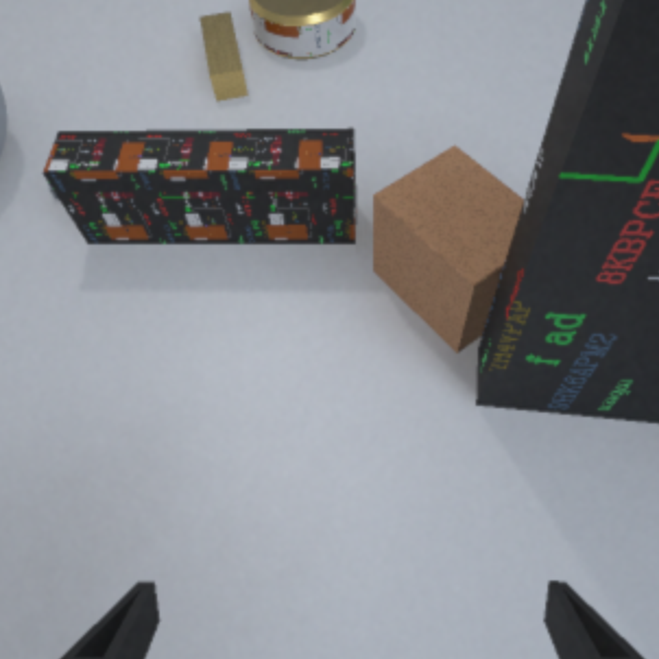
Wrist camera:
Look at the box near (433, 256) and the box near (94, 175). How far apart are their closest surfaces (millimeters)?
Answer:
24 millimetres
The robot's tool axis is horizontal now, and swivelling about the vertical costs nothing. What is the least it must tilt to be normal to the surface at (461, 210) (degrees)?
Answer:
90 degrees
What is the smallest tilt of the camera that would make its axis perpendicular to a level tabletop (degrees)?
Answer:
32 degrees
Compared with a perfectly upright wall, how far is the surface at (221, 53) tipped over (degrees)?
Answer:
90 degrees
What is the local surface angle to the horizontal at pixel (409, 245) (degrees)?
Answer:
89 degrees
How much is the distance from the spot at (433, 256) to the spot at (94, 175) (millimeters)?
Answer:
201 millimetres
